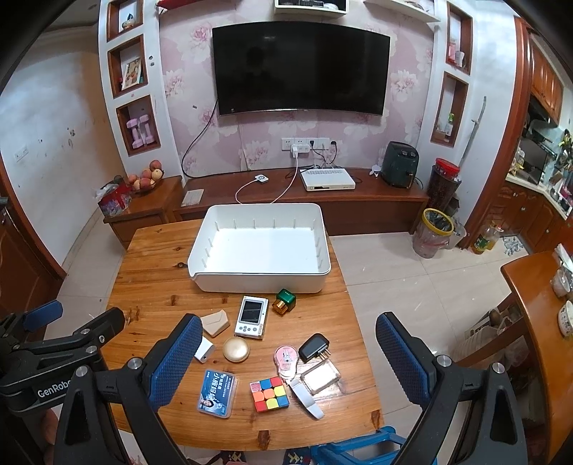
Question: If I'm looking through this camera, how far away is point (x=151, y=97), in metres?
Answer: Somewhere near 0.86 metres.

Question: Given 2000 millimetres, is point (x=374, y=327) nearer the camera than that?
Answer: Yes

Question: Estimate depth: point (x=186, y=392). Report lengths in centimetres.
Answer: Its depth is about 33 centimetres.

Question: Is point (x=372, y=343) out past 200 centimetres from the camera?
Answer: No

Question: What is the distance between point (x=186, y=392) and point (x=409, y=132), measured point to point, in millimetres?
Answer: That's roughly 1865 millimetres.

